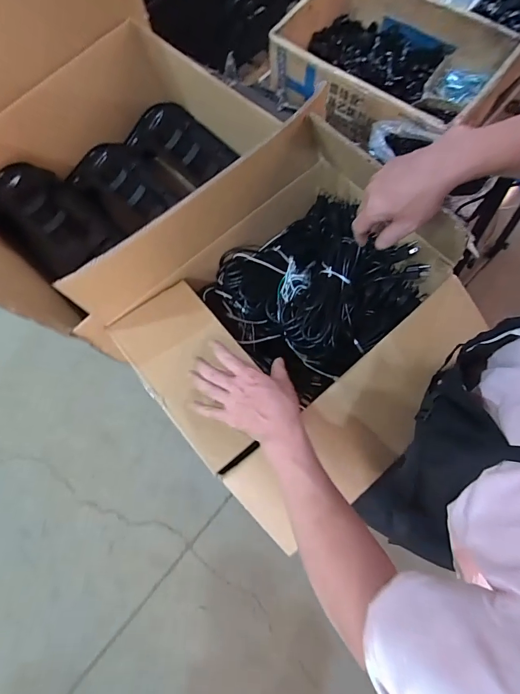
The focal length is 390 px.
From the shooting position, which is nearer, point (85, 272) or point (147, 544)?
point (85, 272)

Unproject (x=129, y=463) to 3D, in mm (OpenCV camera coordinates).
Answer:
(-506, 454, 1514)

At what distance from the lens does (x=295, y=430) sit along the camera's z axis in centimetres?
51.7

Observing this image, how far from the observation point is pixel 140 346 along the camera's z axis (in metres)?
0.683

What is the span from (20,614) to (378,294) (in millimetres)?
1673

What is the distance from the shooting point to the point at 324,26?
110.0 cm

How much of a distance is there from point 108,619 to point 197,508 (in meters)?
0.496

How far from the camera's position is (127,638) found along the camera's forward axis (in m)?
1.353

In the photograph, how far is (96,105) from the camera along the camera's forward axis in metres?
1.017

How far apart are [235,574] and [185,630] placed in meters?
0.246

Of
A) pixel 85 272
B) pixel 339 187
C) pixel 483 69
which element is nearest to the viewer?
pixel 85 272

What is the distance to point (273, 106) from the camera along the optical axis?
2.918ft

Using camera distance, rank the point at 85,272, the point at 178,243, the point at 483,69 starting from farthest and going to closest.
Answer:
the point at 483,69 → the point at 178,243 → the point at 85,272

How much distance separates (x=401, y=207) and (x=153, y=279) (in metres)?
0.411

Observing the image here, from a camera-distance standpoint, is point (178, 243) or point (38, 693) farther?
point (38, 693)

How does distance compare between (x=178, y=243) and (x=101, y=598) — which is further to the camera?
(x=101, y=598)

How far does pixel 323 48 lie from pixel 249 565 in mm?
1690

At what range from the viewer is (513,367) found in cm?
38.6

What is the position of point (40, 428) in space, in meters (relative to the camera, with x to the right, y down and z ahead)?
(-1.073, 0.399, 1.902)

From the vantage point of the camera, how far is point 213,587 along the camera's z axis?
137.9 centimetres

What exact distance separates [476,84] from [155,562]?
1848 millimetres

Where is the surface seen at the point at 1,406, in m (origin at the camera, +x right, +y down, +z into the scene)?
(-1.232, 0.285, 1.853)

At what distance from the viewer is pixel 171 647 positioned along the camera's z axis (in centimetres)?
134.7
